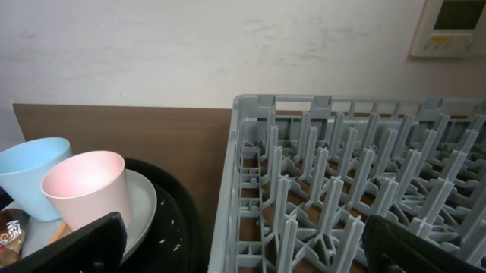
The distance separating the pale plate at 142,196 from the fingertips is twenty-eight centimetres.
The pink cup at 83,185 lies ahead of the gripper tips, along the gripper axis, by sixteen centimetres.
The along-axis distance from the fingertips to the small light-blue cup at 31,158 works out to nineteen centimetres.
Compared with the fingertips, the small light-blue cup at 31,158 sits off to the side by twenty-six centimetres left.
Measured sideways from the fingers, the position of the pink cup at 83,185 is eighteen centimetres left.
